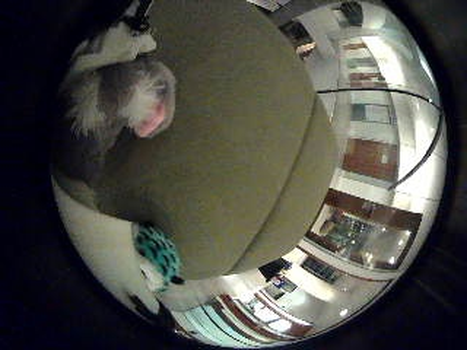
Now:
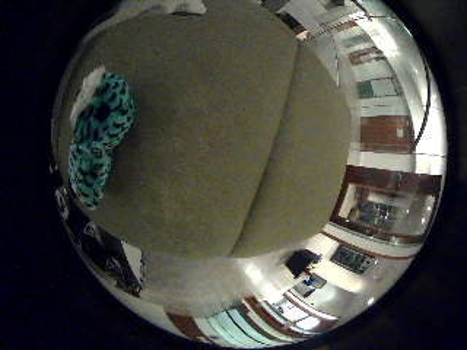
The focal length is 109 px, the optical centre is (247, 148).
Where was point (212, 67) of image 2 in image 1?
[230, 180]
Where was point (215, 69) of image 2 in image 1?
[233, 181]
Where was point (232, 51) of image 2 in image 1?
[251, 153]
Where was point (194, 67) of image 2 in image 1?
[214, 184]
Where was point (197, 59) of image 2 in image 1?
[216, 172]
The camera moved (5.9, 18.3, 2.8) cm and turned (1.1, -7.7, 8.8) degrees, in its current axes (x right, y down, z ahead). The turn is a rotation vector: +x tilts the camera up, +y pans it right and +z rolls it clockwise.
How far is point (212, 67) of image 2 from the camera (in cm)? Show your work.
Same point in image 1: (230, 180)
Lens distortion: too large to triangulate
Depth: about 14.2 cm
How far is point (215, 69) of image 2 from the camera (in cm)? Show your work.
Same point in image 1: (233, 181)
Lens distortion: too large to triangulate
Depth: about 14.5 cm
